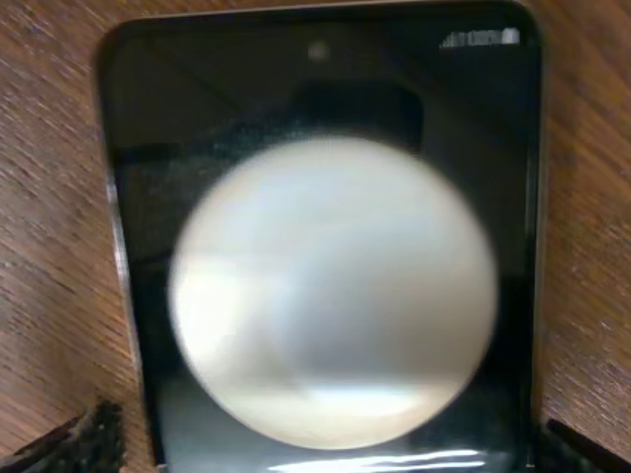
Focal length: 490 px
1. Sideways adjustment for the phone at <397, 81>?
Right by 0.5 in.
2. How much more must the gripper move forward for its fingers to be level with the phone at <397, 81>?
0.6 in.
